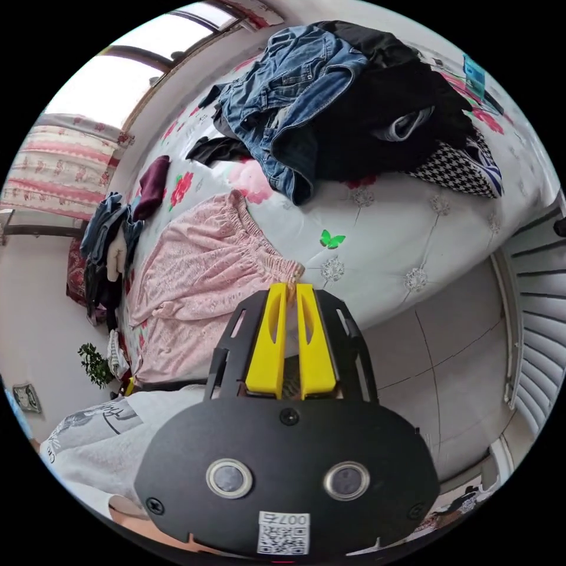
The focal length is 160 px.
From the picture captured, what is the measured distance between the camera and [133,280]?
0.685 meters

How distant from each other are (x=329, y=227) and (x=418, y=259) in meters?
0.138

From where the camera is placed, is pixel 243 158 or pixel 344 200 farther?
pixel 243 158

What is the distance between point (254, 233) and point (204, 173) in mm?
331

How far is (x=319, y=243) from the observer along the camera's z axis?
0.241 metres

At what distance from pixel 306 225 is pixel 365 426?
260 millimetres

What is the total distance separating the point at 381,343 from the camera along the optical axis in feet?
2.888

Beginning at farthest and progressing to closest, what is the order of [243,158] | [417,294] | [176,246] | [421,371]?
1. [421,371]
2. [176,246]
3. [243,158]
4. [417,294]

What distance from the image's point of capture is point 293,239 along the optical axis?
0.262m

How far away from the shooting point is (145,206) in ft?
1.693

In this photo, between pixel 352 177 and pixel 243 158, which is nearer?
pixel 352 177

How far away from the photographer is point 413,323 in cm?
78.5

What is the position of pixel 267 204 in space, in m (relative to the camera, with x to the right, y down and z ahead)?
(-0.029, -0.159, 0.289)

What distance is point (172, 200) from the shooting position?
48.6 cm

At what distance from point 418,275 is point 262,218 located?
276 millimetres

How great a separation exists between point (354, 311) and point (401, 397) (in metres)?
1.102

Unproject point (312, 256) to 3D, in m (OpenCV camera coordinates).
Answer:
(0.044, -0.050, 0.246)

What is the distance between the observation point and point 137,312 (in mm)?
608

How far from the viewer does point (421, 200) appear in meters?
0.169

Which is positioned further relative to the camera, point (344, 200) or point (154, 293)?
point (154, 293)

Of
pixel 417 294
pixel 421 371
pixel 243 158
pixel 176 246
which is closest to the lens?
pixel 417 294

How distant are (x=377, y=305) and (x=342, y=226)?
12.5cm

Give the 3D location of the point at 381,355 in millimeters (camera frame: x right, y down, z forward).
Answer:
(609, 414, 873)
